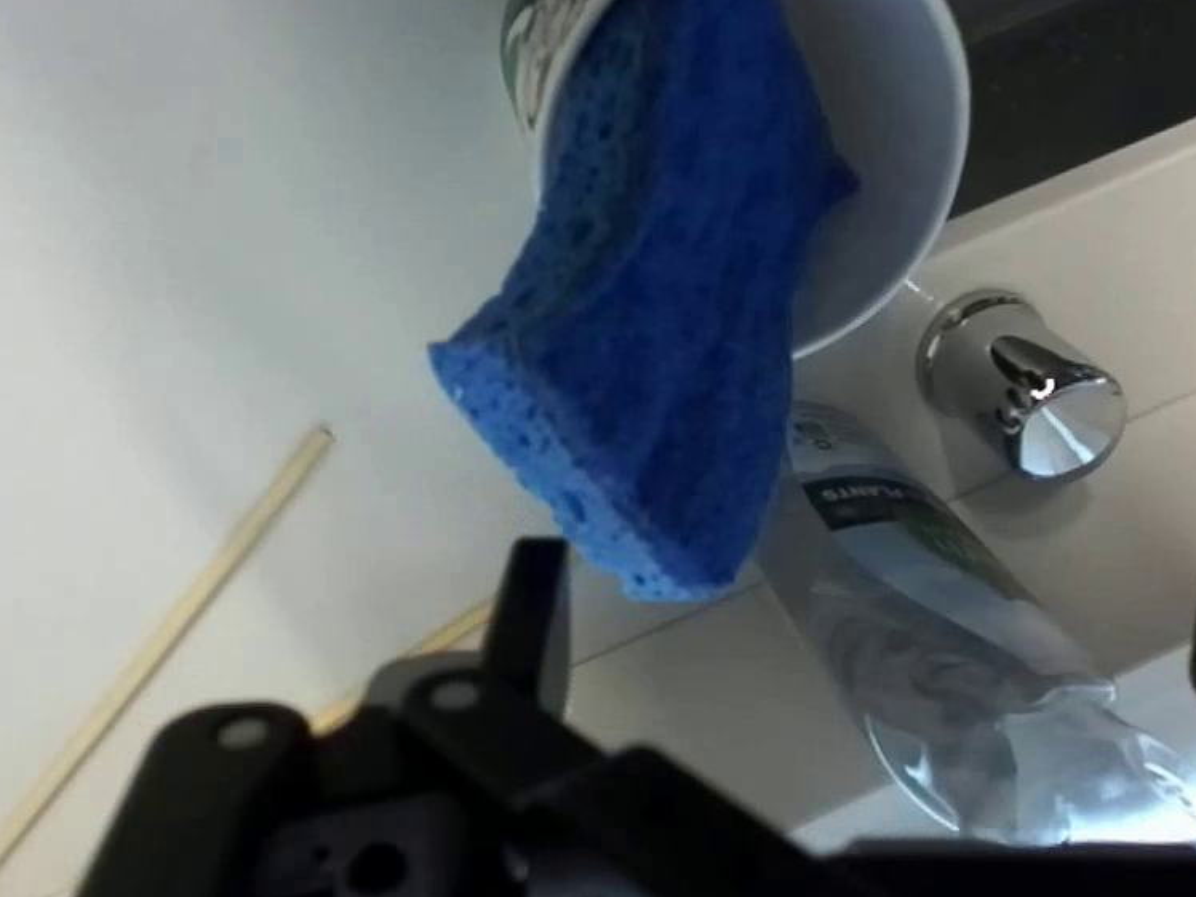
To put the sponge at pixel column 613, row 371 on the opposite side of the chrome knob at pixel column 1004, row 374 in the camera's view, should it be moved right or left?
right

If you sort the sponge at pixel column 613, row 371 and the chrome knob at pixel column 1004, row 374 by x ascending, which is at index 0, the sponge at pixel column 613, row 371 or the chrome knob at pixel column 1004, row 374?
the sponge

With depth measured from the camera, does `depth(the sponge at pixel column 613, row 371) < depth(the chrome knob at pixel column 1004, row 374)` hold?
yes

